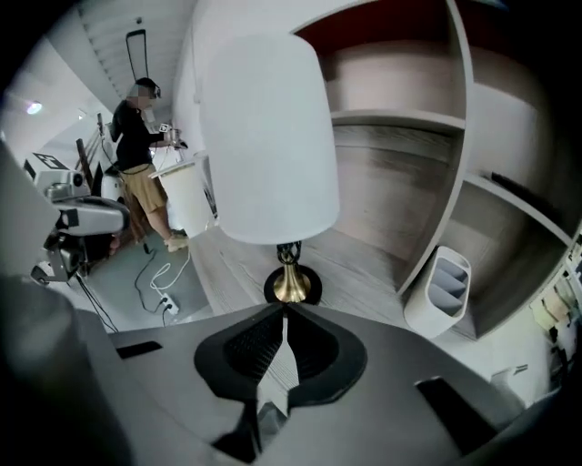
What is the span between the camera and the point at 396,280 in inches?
11.63

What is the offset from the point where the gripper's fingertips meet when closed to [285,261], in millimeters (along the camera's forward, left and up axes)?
(126, 2, 3)

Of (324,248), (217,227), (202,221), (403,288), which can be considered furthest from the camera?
(202,221)

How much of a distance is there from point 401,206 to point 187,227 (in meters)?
1.345

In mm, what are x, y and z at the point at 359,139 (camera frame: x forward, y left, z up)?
(291, -175, 238)

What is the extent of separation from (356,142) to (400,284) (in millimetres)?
378

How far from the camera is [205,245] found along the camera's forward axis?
491 millimetres

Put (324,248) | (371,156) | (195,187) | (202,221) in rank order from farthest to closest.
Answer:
(202,221) > (195,187) > (324,248) > (371,156)

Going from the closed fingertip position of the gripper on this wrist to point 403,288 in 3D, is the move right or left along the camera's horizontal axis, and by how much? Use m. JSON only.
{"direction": "right", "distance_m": 0.265}

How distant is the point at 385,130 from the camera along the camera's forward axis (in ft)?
0.765

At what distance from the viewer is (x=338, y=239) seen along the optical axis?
0.453 metres

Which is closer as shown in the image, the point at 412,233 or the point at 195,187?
the point at 412,233

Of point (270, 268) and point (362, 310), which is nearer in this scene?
point (362, 310)

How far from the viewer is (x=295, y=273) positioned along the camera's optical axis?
261mm

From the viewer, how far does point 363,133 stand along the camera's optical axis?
27.4 centimetres

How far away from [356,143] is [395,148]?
0.102 metres

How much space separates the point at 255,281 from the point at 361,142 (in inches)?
17.96

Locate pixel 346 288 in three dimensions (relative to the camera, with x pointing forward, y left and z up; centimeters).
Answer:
(30.7, -13.3, -13.5)

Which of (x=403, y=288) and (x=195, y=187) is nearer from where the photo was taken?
(x=403, y=288)

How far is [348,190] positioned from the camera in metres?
0.393

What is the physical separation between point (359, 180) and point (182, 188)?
1.129 metres

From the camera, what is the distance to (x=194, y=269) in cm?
98.5

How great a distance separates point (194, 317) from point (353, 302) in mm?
919

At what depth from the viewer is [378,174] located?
303mm

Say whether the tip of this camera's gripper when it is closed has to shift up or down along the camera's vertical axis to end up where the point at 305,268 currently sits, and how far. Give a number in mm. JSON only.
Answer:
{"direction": "down", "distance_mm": 42}

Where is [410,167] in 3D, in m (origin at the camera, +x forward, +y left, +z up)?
(0.237, -0.272, 0.149)

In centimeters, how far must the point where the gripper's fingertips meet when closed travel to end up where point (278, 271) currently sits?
23.2
